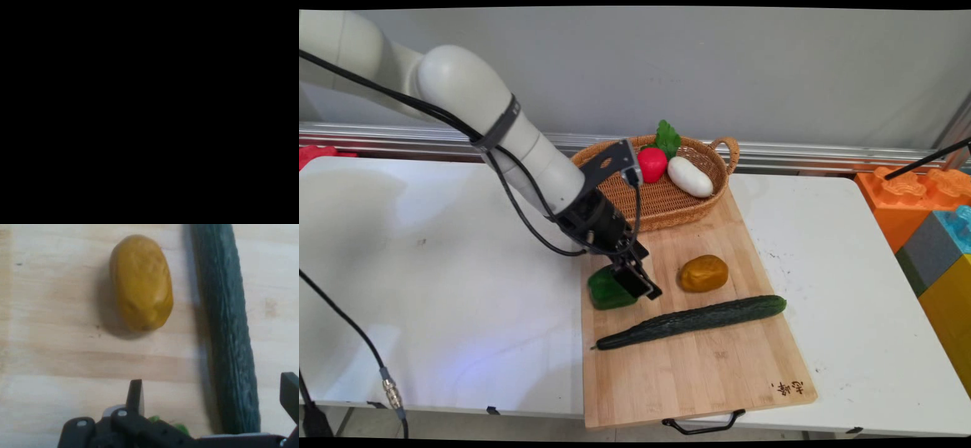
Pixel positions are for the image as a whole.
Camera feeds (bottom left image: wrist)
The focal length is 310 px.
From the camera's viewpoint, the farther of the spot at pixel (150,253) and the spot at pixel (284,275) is the spot at pixel (284,275).
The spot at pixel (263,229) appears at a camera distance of 0.357 m.
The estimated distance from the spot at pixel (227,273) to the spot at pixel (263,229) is 0.112 m.
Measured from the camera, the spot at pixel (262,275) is 0.339 m away.
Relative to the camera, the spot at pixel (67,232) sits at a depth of 0.316 m.
